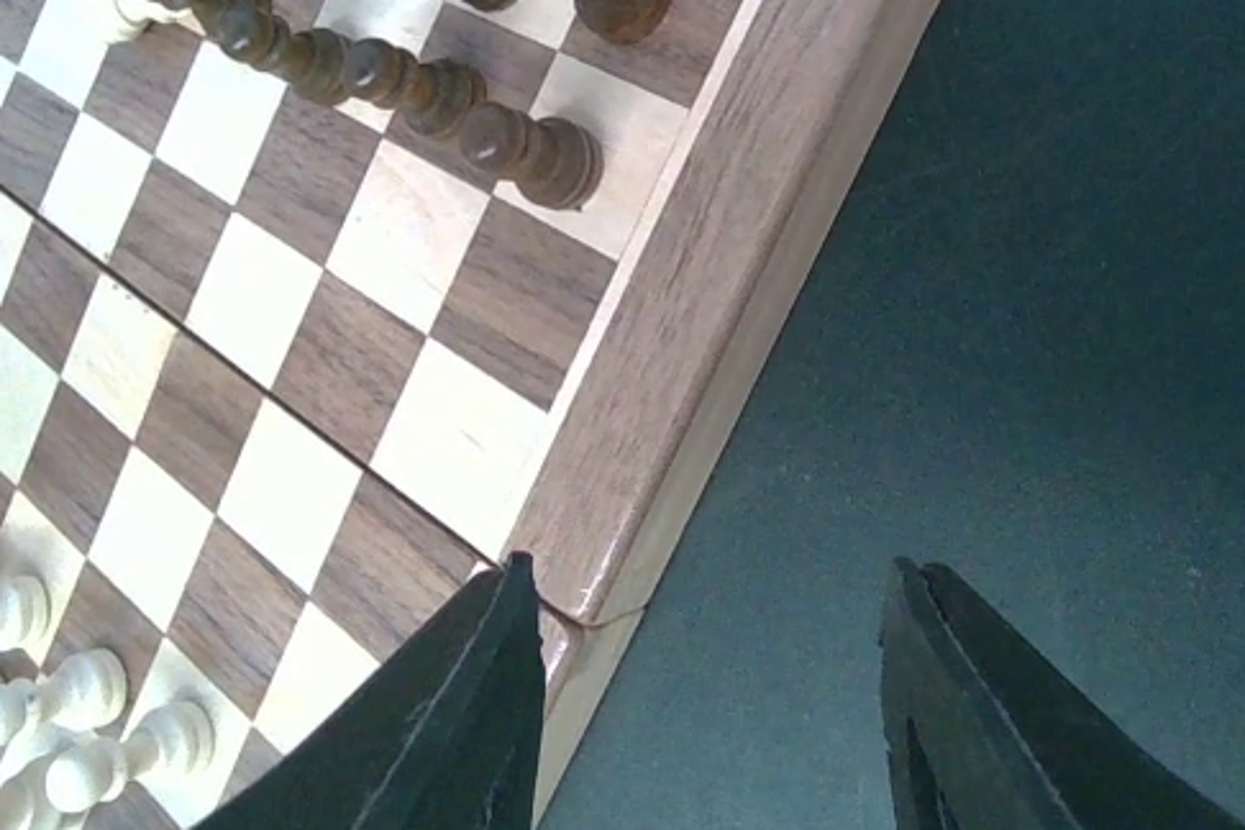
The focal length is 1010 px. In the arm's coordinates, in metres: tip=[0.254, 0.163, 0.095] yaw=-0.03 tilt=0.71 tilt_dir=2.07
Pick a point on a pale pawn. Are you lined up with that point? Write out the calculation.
Pale pawn: at (170, 744)
Spot straight below the gripper: (905, 529)
Gap right in the image ≈ -0.139 m
Gap up in the image ≈ -0.044 m
Image right, in the arm's axes = (cos(yaw), sin(yaw)) = (cos(-0.03), sin(-0.03)) = (1.000, -0.030)
Image up, in the arm's axes = (-sin(yaw), cos(yaw)) = (0.030, 1.000)
Move = gap right × image right + gap up × image up = -0.139 × (1.000, -0.030) + (-0.044) × (0.030, 1.000) = (-0.140, -0.040) m
New position = tip + move = (0.254, 0.163) + (-0.140, -0.040) = (0.114, 0.123) m
Distance to move = √((-0.140)² + (-0.040)²) = 0.146 m
Lined up (within 0.02 m)? 0.146 ≥ 0.02, so no
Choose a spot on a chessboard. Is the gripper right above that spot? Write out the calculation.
Chessboard: at (272, 370)
Spot straight below the gripper: (905, 529)
Gap right in the image ≈ -0.124 m
Gap up in the image ≈ 0.029 m
Image right, in the arm's axes = (cos(yaw), sin(yaw)) = (cos(-0.03), sin(-0.03)) = (1.000, -0.030)
Image up, in the arm's axes = (-sin(yaw), cos(yaw)) = (0.030, 1.000)
Move = gap right × image right + gap up × image up = -0.124 × (1.000, -0.030) + 0.029 × (0.030, 1.000) = (-0.123, 0.033) m
New position = tip + move = (0.254, 0.163) + (-0.123, 0.033) = (0.131, 0.196) m
Distance to move = √((-0.123)² + 0.033²) = 0.127 m
Lined up (within 0.02 m)? 0.127 ≥ 0.02, so no
